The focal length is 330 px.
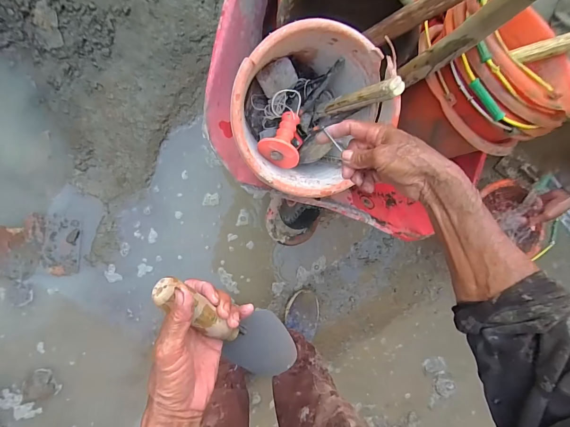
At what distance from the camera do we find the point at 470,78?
0.516 metres

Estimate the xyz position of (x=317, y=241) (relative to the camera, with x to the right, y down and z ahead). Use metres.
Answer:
(0.113, 0.098, 1.142)

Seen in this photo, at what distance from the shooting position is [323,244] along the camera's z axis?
1.145 metres

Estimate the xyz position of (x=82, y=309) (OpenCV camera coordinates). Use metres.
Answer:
(-0.641, 0.302, 1.030)

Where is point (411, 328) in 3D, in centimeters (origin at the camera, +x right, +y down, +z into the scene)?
(46.2, 42.0, 119.2)

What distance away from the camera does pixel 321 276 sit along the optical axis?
1.140m

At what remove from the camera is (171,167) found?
106.3cm

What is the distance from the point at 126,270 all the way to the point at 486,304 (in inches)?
40.44

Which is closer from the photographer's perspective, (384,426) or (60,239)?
(60,239)

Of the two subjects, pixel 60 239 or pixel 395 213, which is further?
pixel 60 239

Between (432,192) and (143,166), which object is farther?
(143,166)

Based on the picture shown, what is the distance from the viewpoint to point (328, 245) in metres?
1.150

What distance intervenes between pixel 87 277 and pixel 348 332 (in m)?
0.880

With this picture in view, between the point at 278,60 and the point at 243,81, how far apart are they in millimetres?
174

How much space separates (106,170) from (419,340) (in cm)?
122.8

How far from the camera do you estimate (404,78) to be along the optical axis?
597 millimetres

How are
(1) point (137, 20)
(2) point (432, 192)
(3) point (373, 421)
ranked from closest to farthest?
(2) point (432, 192) < (1) point (137, 20) < (3) point (373, 421)

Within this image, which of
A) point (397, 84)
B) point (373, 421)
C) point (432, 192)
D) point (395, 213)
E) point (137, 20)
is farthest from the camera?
point (373, 421)

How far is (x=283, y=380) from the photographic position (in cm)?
87.7

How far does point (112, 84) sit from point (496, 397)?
116.8 centimetres

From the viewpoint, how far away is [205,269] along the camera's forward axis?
1.090 meters

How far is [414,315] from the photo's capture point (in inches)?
46.49

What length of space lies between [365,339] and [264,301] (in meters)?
0.386
